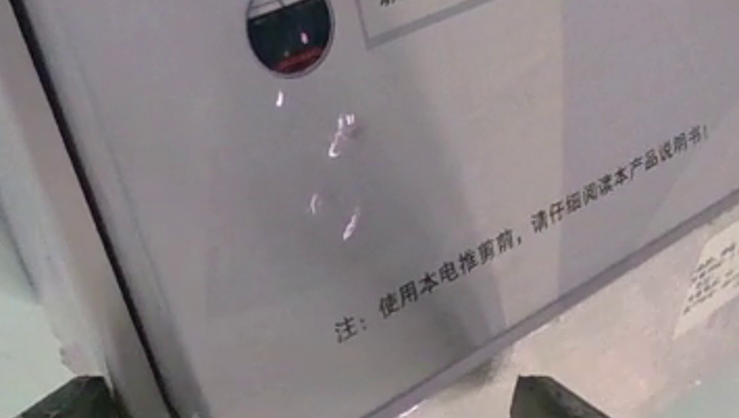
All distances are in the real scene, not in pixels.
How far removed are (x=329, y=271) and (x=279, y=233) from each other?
0.010 meters

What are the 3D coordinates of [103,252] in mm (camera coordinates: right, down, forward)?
(-34, 6, 111)

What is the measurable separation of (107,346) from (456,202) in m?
0.055

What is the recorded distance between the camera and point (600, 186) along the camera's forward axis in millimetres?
154

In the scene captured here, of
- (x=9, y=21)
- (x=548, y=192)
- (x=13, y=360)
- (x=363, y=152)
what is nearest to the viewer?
(x=9, y=21)

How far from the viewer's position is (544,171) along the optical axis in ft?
0.475

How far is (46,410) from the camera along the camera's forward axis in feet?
0.384

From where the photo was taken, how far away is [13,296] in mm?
187

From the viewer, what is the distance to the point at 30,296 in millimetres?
189

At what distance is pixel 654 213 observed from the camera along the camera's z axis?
0.538 ft

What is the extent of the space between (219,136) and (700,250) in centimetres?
10.3

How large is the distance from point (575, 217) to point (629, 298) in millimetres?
23

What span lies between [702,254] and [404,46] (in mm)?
84

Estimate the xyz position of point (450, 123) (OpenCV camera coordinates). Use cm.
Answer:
(1.1, -1.2, 13.2)

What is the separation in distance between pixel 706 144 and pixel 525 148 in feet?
0.152

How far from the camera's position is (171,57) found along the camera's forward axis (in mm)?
107

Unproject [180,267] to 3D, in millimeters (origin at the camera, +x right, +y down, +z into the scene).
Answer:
(-24, 7, 112)

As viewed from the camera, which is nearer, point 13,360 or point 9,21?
point 9,21

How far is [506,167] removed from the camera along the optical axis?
14.0 cm

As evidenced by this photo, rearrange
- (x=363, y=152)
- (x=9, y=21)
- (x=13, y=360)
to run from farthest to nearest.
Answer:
(x=13, y=360)
(x=363, y=152)
(x=9, y=21)

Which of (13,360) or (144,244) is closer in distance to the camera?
(144,244)

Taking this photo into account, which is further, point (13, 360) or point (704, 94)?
point (13, 360)

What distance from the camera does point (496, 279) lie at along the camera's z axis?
14.4cm
